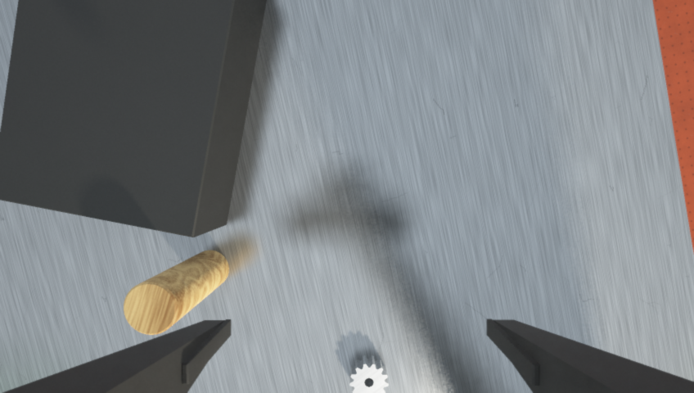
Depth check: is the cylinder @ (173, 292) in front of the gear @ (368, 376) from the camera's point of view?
yes
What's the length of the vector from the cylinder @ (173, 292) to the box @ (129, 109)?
approx. 0.098m
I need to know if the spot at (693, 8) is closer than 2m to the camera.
yes
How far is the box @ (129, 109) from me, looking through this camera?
approx. 0.170m
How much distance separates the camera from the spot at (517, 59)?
approx. 0.219m
